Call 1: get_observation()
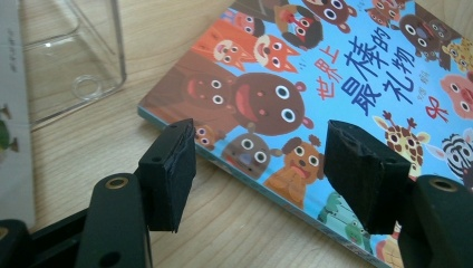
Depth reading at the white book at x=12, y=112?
Roughly 10.3 centimetres.

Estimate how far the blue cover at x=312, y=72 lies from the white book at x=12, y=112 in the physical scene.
Roughly 16.3 centimetres.

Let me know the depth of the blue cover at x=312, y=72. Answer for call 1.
Roughly 16.4 centimetres.

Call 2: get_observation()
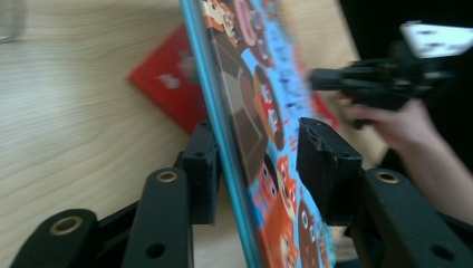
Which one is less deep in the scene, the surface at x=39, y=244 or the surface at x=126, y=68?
The surface at x=39, y=244.

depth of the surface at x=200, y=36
Roughly 9.1 centimetres.

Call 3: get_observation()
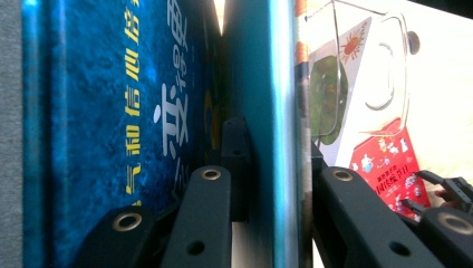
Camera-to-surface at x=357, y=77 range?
Roughly 25.6 centimetres.

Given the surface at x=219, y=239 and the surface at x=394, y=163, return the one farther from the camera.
The surface at x=394, y=163.

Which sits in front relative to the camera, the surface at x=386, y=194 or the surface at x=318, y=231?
The surface at x=318, y=231.

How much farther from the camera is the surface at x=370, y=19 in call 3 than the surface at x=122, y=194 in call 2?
9.6 centimetres.

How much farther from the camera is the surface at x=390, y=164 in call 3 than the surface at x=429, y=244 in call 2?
40.2 centimetres.

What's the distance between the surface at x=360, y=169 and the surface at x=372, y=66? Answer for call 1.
Roughly 14.5 centimetres.

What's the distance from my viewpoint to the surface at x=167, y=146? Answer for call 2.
Roughly 20.0 centimetres.

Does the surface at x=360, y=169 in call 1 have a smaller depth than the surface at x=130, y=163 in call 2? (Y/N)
Y.

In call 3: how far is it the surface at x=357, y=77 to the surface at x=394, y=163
Roughly 28.5 centimetres.

